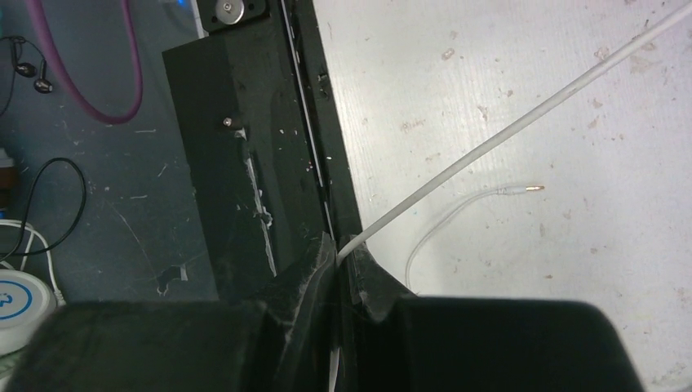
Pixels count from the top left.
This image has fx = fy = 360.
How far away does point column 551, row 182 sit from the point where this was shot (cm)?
Approximately 30.4 cm
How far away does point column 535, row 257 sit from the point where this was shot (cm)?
Approximately 31.2 cm
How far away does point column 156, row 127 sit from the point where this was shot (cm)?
Approximately 37.6 cm
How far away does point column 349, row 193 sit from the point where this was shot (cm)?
Approximately 34.1 cm
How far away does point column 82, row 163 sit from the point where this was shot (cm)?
Approximately 39.9 cm
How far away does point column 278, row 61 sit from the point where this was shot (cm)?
Approximately 34.1 cm
